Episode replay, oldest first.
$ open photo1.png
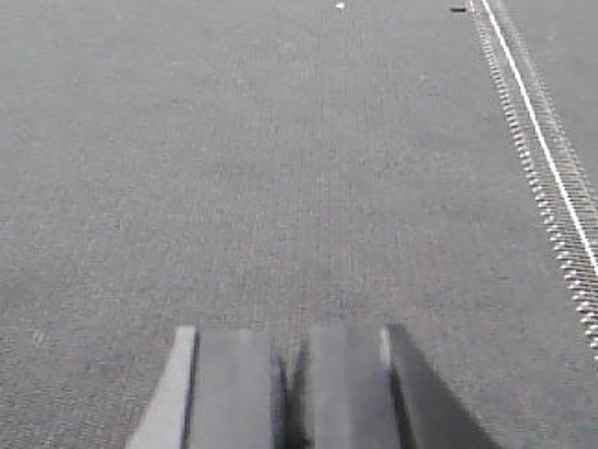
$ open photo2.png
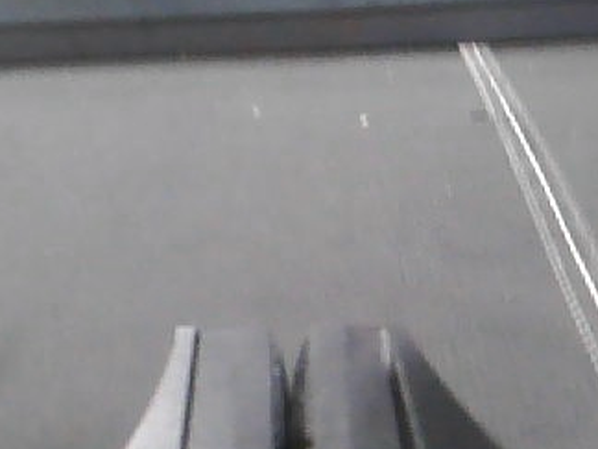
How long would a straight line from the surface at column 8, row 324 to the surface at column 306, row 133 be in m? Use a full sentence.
Taking depth into account, the surface at column 8, row 324 and the surface at column 306, row 133 are 0.296 m apart.
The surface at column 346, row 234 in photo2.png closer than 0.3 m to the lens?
No.
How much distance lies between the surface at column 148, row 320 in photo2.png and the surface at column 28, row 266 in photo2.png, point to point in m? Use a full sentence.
The real-world distance between the surface at column 148, row 320 in photo2.png and the surface at column 28, row 266 in photo2.png is approximately 0.109 m.
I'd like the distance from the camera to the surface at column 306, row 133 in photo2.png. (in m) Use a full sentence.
The picture puts the surface at column 306, row 133 in photo2.png at a depth of 0.700 m.
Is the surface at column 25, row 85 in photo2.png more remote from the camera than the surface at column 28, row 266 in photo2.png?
Yes.
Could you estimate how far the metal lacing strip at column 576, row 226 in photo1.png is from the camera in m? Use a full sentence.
From the lens, the metal lacing strip at column 576, row 226 in photo1.png is about 0.417 m away.
